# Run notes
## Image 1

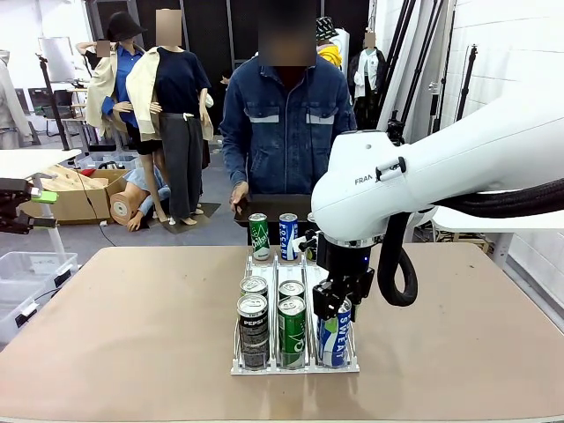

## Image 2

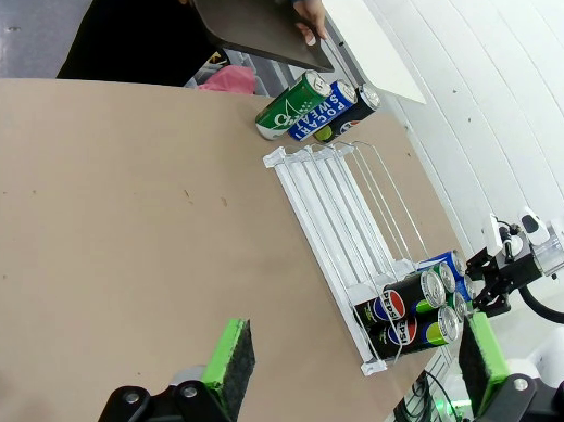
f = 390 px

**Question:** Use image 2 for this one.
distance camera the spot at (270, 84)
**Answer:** 2.264 m

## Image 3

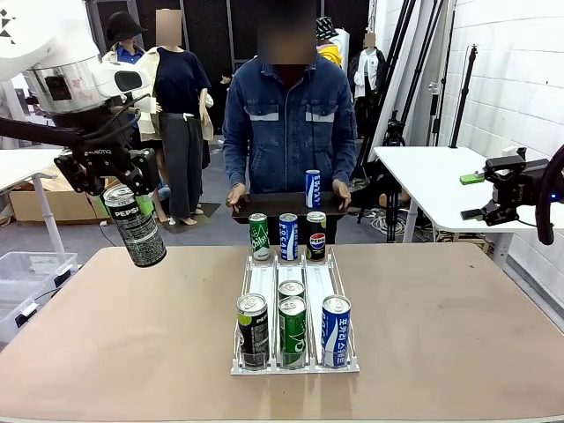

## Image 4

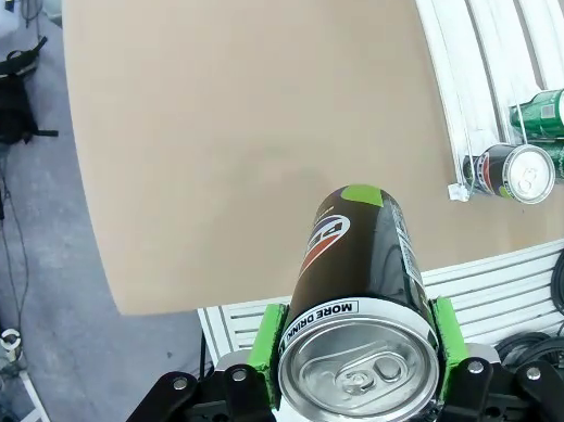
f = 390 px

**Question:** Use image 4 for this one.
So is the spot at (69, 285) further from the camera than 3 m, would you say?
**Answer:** no

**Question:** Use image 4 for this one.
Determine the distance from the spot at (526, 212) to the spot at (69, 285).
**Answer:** 1.746 m

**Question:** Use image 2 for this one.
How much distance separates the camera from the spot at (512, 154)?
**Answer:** 1.675 m

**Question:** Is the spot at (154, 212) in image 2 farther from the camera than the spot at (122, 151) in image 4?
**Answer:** no

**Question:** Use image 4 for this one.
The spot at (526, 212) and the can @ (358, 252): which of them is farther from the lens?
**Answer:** the spot at (526, 212)

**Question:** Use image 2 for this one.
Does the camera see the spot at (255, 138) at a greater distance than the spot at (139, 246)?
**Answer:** yes

